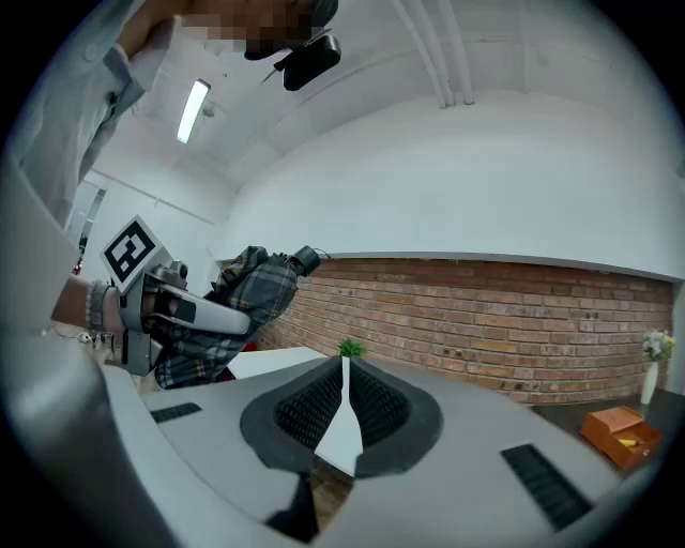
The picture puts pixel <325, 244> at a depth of 115.1 cm.
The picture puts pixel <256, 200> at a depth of 223.7 cm.
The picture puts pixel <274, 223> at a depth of 167.2 cm.
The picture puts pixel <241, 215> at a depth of 245.3 cm.
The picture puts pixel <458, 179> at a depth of 74.5 cm.
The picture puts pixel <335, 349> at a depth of 104.7 cm.
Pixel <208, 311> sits 13.7 cm from the camera.
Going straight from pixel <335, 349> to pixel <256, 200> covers 244.6 cm.
